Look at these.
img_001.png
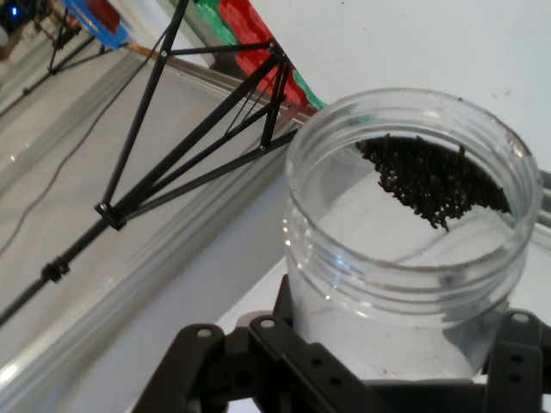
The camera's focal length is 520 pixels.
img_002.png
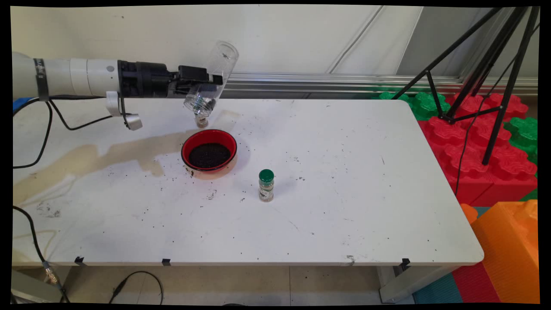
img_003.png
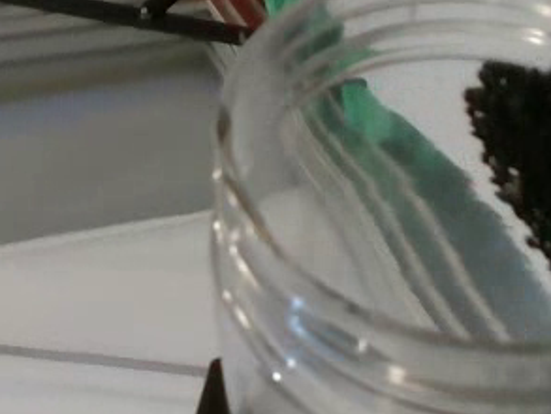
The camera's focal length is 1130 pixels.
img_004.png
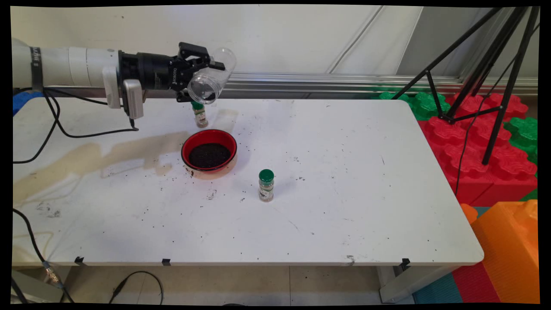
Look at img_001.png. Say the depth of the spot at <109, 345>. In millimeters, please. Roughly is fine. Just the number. 1139
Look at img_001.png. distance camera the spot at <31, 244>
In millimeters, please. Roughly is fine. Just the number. 1922
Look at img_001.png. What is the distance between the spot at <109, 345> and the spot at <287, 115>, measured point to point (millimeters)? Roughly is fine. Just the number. 647
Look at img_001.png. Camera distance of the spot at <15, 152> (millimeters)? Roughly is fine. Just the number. 2951
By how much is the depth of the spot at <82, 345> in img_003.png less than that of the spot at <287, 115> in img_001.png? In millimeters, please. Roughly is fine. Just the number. 355
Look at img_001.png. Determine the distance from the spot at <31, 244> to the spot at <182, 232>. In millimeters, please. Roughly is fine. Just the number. 1040
